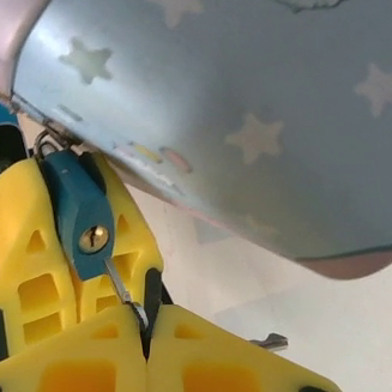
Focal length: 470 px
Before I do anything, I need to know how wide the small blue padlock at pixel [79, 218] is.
0.5 inches
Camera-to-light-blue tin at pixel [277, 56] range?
2.3 inches
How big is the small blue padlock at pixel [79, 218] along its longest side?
1.3 inches
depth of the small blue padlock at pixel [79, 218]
4.4 inches
